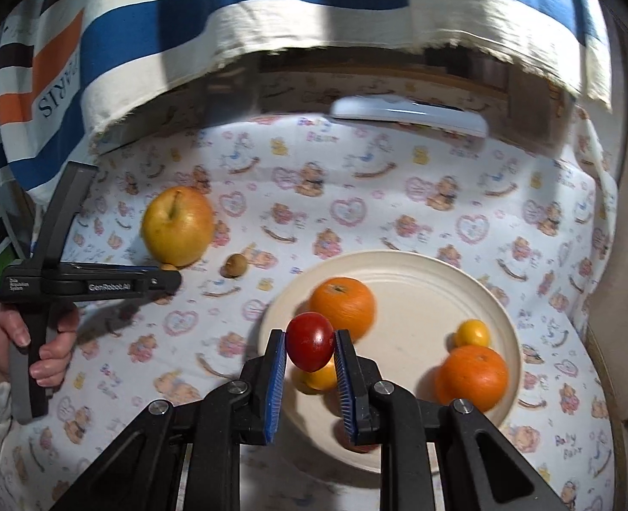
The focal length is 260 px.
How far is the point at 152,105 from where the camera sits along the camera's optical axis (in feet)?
0.962

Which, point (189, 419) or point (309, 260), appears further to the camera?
point (309, 260)

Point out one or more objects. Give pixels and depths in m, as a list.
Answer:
- smooth red tomato (310,341): 0.109 m
- cream ridged plate (417,280): 0.231 m

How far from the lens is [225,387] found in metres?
0.073

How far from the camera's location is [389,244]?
0.268 meters

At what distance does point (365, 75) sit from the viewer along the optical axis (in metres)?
0.285

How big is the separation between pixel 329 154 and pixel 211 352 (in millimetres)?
199

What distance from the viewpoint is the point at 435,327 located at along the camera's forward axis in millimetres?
192

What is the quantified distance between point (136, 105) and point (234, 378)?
0.773 feet

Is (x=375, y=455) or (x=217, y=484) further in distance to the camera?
(x=375, y=455)

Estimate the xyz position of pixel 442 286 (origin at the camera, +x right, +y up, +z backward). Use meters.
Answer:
(0.118, -0.027, -0.221)

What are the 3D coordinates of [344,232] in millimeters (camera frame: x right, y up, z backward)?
(32, 24, -274)

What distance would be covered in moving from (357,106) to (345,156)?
4.9cm

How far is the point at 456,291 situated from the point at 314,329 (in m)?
0.165

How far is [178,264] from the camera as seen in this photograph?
0.845 feet

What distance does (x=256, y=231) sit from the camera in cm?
29.6

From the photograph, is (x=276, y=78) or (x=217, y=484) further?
(x=276, y=78)

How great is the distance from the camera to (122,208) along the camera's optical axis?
0.322m
